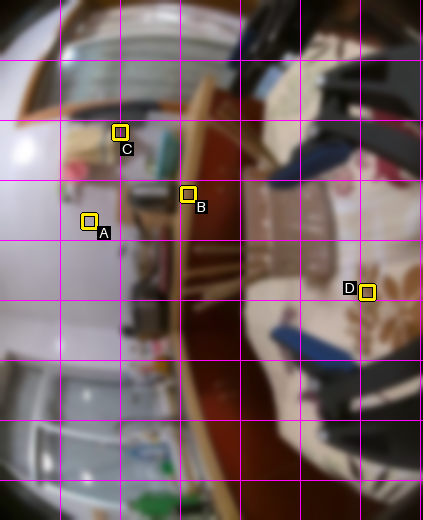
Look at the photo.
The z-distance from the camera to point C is 926 millimeters.
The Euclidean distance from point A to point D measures 1419 millimeters.
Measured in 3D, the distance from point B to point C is 773 millimeters.
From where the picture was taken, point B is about 681 millimeters away.
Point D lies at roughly 232 millimeters from the camera.
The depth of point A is 1104 millimeters.
